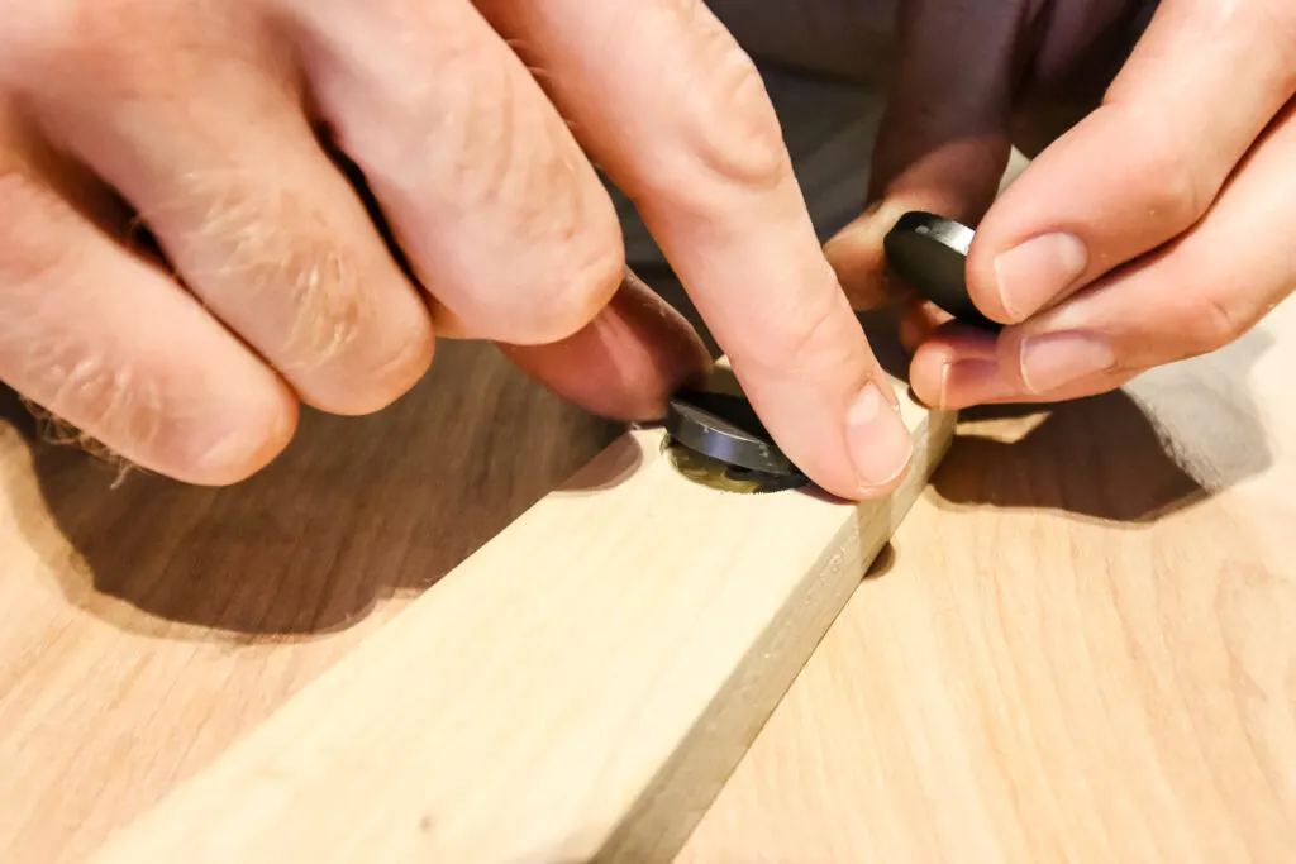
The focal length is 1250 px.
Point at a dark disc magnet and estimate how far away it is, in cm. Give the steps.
Location: (729, 434)
Edge pixels: (671, 397), (805, 481)
Size in the image = √((805 − 671)² + (481 − 397)²) = 158 px
Real size ≈ 2.1 cm
Distance = focal length × real size / size in the image = 1250 × 2.1 / 158 = 16.6 cm
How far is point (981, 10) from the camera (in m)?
0.211
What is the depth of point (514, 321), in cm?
14.6
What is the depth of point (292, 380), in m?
0.146
